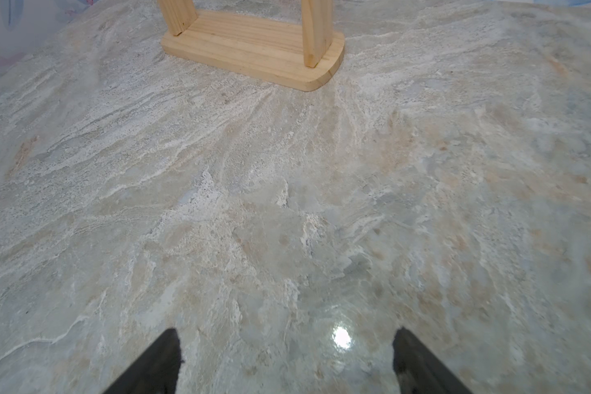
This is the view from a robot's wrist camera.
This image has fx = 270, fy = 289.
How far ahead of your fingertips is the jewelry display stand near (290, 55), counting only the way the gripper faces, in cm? 28.8 centimeters or so.
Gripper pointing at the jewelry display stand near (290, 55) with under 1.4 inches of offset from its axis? No.
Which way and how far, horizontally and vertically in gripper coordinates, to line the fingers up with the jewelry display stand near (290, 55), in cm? Shift 0.4 centimeters left and 7.3 centimeters up.
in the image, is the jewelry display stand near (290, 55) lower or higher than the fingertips In the image, the jewelry display stand near (290, 55) appears higher than the fingertips.
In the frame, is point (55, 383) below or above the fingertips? Point (55, 383) appears below the fingertips in the frame.
